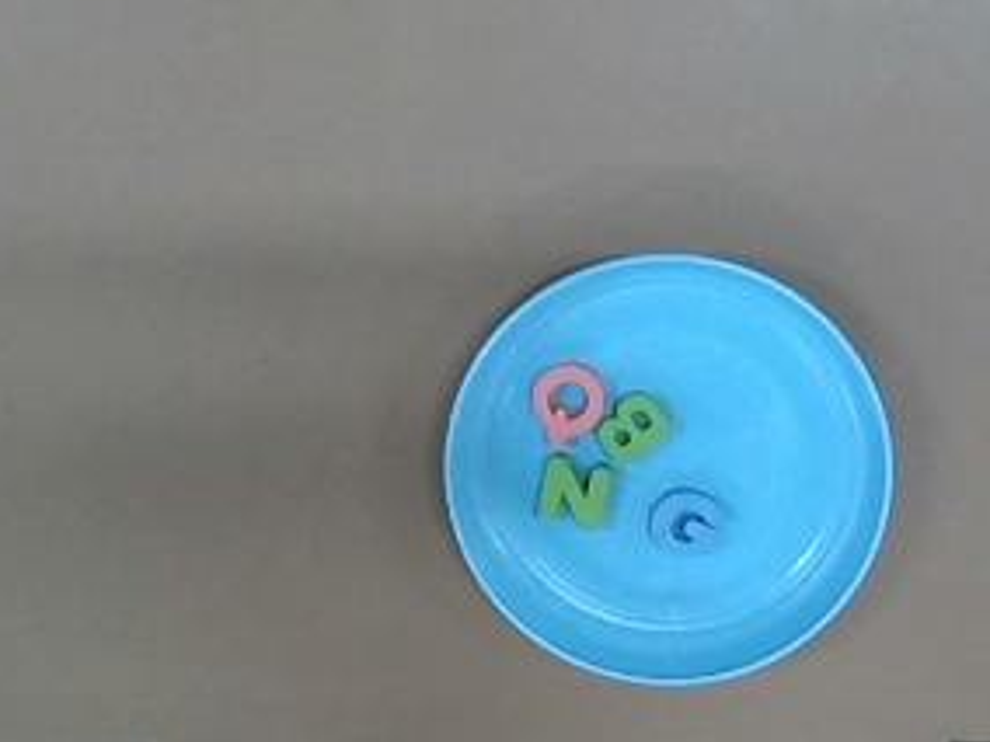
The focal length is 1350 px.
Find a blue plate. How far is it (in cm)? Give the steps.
Location: (667, 440)
Endpoints: (514, 315), (824, 625)
Span in pixels = √((824 - 514)² + (625 - 315)²) = 438 px
Physical span ≈ 19.8 cm
Depth = focal length · physical span / span in pixels = 1350 · 19.8 / 438 = 61.0 cm
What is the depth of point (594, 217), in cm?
60.5
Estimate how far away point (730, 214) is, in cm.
60.2
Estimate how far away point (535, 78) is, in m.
0.60
